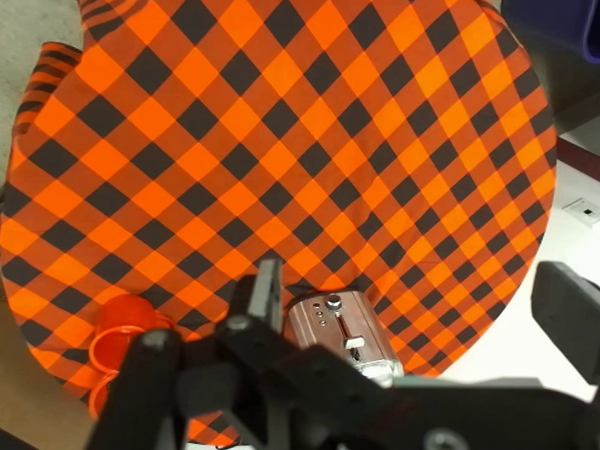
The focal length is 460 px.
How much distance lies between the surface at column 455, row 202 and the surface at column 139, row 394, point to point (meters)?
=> 0.762 metres
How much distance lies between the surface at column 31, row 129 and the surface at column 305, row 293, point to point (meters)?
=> 0.474 metres
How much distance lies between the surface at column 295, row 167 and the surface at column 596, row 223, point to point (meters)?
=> 1.025 metres
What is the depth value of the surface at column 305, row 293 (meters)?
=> 0.806 metres
